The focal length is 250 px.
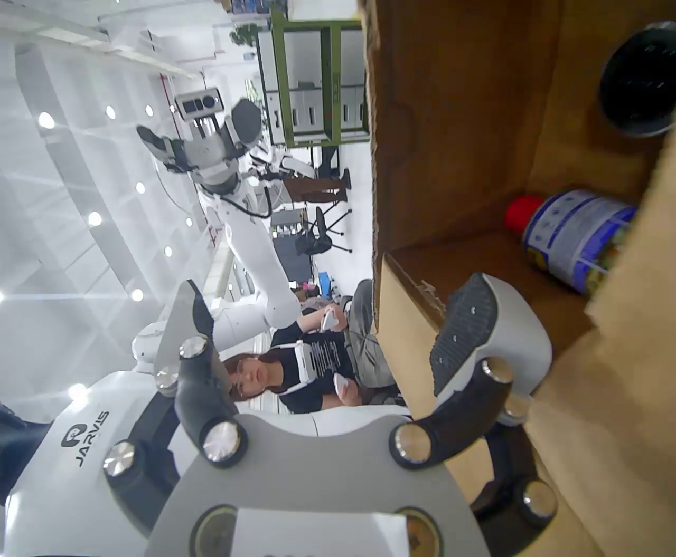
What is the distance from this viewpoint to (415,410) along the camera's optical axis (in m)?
0.226

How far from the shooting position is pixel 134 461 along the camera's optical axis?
0.061 m

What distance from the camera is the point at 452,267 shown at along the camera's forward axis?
21.7 centimetres

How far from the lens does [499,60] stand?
185mm

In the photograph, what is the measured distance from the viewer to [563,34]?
0.568 ft

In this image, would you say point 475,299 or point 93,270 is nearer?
point 475,299

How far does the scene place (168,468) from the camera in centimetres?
6.8

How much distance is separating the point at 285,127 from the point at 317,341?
145.7 centimetres

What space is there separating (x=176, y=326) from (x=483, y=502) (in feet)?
0.367

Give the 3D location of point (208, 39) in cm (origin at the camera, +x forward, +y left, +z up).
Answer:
(504.1, 249.7, 487.3)

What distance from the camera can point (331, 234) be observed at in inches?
149.11

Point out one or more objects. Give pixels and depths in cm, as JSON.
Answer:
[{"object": "jar", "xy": [576, 237], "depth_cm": 15.0}]

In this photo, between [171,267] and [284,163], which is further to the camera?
[171,267]

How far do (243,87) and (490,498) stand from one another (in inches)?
282.16

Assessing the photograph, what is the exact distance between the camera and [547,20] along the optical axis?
172mm

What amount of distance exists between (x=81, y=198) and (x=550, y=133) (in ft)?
18.403

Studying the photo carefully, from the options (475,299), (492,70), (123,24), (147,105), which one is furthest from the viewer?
(147,105)

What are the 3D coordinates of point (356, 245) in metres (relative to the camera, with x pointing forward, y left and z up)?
(3.084, -0.347, 0.284)
